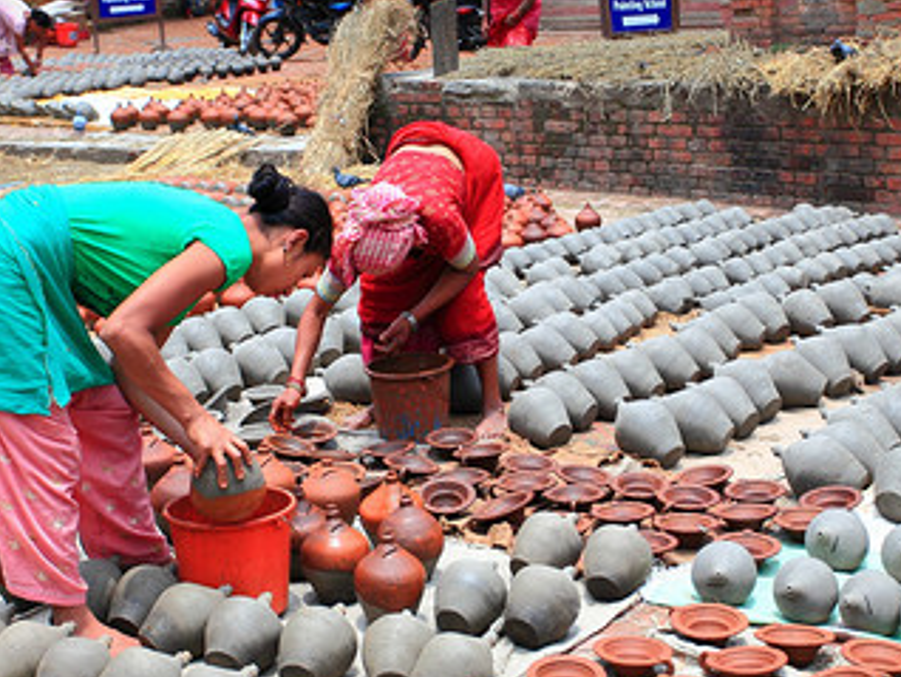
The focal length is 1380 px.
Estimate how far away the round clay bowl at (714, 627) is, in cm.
336.1
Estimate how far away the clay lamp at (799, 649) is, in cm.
319.5
